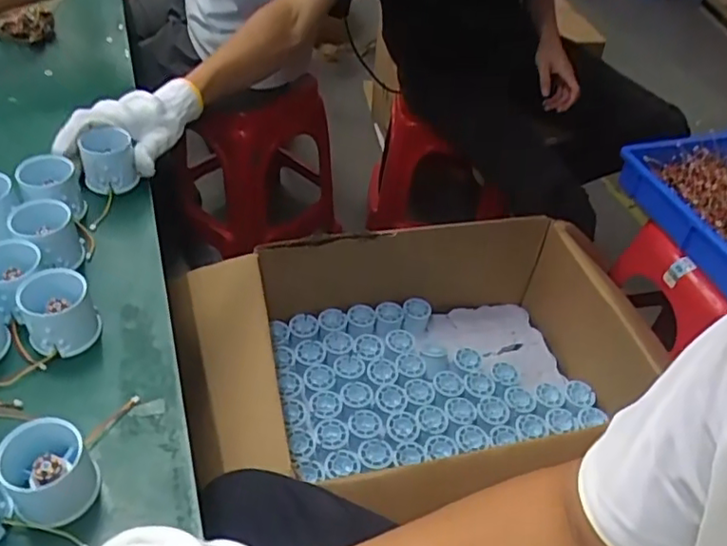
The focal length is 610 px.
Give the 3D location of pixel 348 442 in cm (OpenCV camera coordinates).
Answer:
(-2.5, 28.0, 101.6)

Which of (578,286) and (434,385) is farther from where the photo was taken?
(578,286)

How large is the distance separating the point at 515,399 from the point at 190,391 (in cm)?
56.3

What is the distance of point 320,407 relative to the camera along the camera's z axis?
1056 millimetres

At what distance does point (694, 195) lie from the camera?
3.811 feet

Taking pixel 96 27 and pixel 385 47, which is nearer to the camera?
pixel 96 27

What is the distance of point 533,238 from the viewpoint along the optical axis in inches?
46.28

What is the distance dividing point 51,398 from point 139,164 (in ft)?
0.935

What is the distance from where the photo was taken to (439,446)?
3.342 feet

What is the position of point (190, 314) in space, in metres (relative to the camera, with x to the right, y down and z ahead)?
(-0.268, 0.064, 0.954)

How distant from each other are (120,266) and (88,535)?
271 millimetres

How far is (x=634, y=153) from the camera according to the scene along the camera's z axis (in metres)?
1.196

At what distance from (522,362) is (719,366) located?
3.050 feet

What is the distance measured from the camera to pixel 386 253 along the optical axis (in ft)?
3.713

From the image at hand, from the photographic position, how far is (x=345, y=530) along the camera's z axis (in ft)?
1.826

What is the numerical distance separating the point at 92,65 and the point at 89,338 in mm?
548

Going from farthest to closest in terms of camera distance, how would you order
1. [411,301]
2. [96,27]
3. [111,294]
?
[411,301] → [96,27] → [111,294]

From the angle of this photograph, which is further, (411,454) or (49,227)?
(411,454)

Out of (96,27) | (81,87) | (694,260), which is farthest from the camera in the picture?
(694,260)

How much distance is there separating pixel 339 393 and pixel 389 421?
10.0 cm

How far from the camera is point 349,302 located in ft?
3.972

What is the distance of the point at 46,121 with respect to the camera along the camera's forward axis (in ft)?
2.533

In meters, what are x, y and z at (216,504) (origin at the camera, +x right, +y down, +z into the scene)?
(-0.132, 0.207, 0.550)
